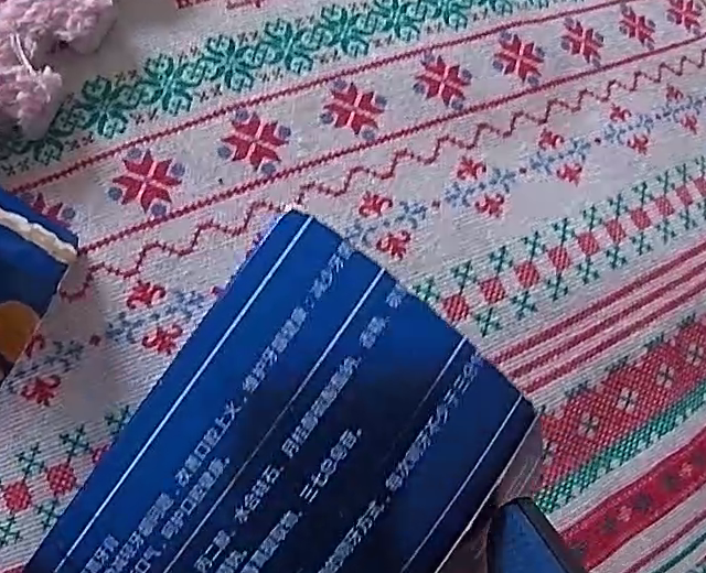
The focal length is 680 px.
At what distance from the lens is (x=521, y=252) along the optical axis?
6.85 inches

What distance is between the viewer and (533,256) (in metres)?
0.174

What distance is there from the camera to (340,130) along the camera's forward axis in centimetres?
17.2

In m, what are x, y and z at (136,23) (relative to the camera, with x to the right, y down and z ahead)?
(-0.056, -0.072, 0.167)

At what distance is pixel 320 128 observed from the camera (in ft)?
0.561

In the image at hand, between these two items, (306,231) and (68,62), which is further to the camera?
(68,62)

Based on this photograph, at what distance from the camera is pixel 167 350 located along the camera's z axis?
147 mm

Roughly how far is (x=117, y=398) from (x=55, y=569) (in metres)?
0.052

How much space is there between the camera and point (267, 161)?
16.5 cm

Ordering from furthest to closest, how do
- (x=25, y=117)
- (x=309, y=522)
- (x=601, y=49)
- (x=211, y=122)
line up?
(x=601, y=49), (x=211, y=122), (x=25, y=117), (x=309, y=522)

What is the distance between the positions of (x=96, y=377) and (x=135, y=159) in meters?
0.054

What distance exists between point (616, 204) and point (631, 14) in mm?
78

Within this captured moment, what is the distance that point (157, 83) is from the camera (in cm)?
16.4

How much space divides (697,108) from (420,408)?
0.171 metres

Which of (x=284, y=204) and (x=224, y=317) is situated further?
(x=284, y=204)

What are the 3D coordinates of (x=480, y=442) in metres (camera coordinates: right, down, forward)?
(0.021, 0.025, 0.106)

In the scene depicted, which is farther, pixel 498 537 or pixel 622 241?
pixel 622 241

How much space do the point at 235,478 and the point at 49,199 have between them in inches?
3.52

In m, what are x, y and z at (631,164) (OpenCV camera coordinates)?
(0.085, -0.037, 0.191)

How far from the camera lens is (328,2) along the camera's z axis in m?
0.183

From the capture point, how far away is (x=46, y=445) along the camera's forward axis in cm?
13.5

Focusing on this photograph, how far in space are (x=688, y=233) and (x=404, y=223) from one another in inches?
3.63

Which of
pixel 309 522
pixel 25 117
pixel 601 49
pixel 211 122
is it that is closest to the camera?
pixel 309 522
